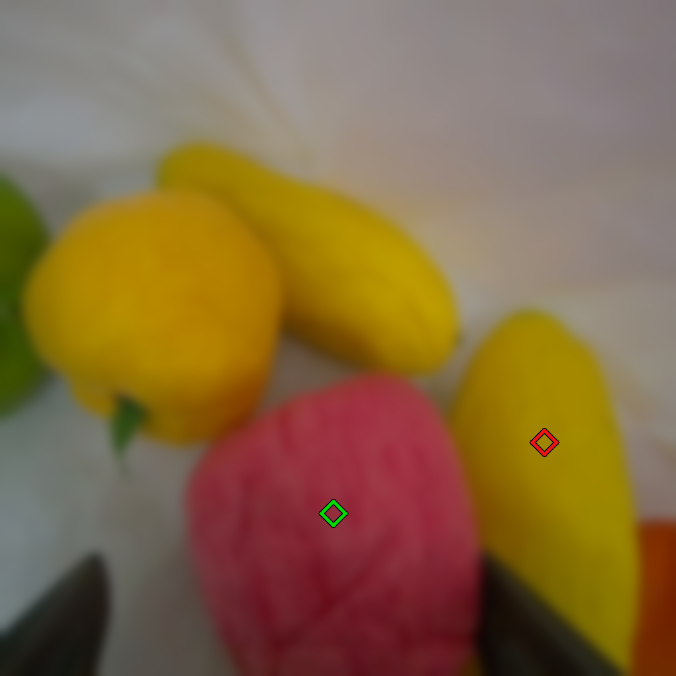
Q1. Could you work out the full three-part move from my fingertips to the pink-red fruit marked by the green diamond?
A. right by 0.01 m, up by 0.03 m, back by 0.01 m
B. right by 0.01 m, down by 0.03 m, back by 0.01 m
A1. A. right by 0.01 m, up by 0.03 m, back by 0.01 m

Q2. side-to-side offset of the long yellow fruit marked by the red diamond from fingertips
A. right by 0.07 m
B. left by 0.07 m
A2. A. right by 0.07 m

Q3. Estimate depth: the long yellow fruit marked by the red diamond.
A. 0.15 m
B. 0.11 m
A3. B. 0.11 m

